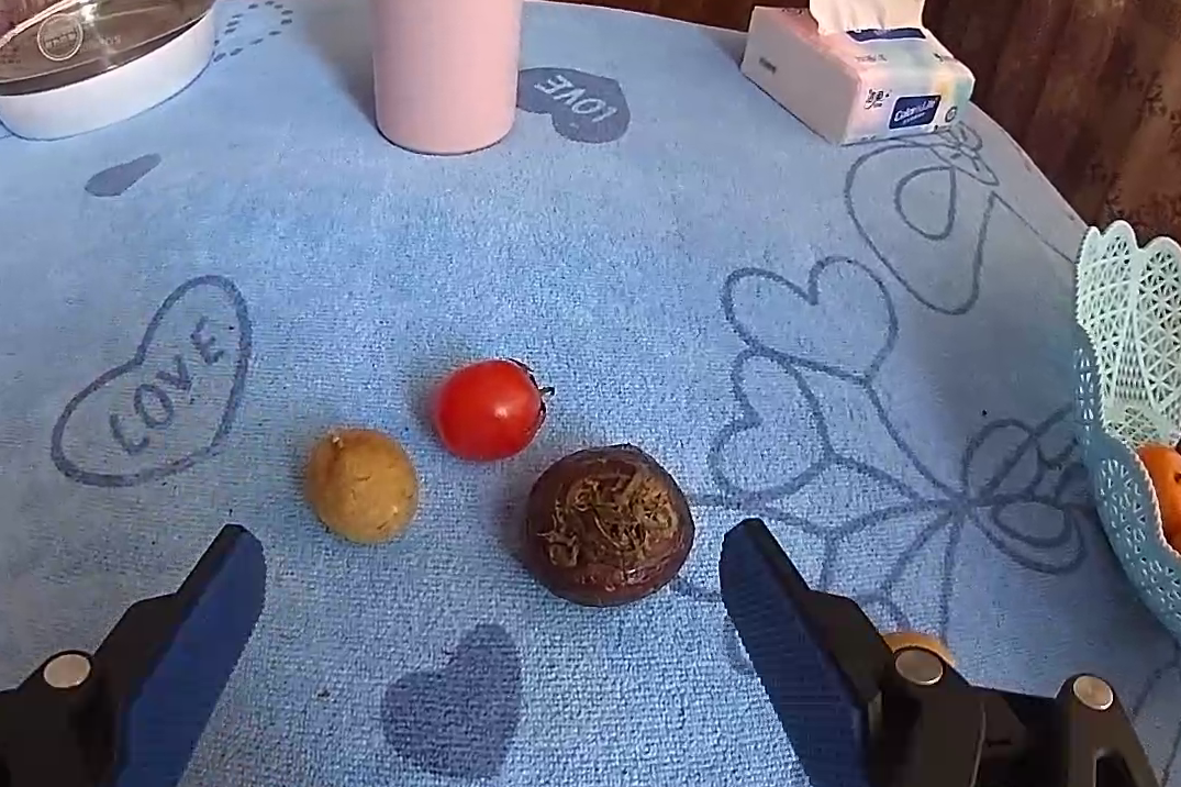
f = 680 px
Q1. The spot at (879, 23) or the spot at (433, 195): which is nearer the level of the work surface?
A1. spot at (433, 195)

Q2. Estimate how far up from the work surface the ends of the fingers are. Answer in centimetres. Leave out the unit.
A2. 3.1

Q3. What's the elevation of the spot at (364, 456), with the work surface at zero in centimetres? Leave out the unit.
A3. 2.1

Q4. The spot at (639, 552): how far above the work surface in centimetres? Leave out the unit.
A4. 1.7

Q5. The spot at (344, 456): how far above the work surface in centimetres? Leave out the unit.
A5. 2.1

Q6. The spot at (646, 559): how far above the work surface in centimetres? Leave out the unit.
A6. 1.6

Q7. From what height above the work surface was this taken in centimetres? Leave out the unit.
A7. 15.1

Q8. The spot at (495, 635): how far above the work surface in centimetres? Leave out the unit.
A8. 0.0

